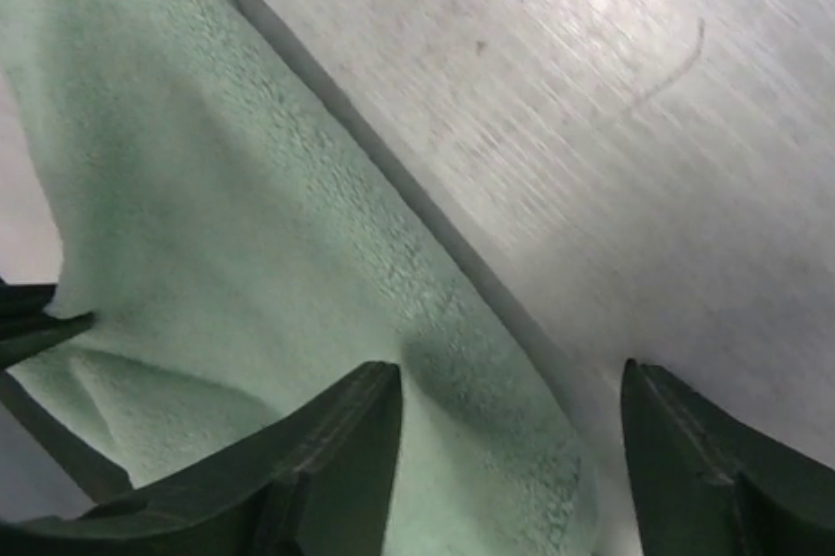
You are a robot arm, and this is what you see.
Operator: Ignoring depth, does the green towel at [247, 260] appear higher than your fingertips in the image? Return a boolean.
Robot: True.
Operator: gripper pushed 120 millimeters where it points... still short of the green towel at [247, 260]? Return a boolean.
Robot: false
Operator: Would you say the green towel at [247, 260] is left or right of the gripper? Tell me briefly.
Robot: With the gripper as reference, the green towel at [247, 260] sits to the left.
